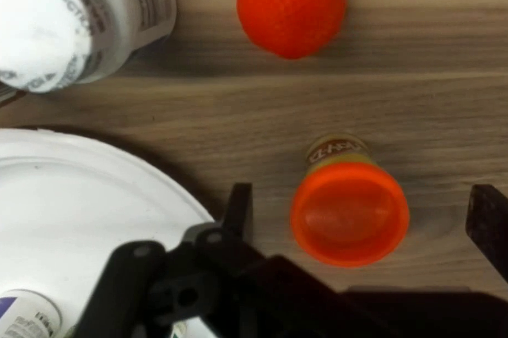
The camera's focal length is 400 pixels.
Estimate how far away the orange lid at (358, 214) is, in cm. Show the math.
Real size ≈ 5.0 cm
Endpoints: (291, 214), (409, 214)
Size in the image = 409 - 291 = 118 px
Depth = focal length × real size / size in the image = 400 × 5.0 / 118 = 16.9 cm
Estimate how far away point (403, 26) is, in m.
0.194
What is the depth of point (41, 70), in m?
0.122
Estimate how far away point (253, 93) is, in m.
0.210
